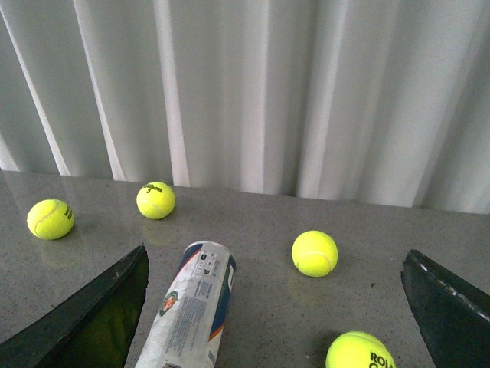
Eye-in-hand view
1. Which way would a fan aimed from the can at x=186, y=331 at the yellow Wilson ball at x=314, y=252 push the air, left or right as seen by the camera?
right
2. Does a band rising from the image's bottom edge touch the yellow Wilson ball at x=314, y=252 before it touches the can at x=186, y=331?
no
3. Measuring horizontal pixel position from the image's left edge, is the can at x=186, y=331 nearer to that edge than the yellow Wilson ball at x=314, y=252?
yes
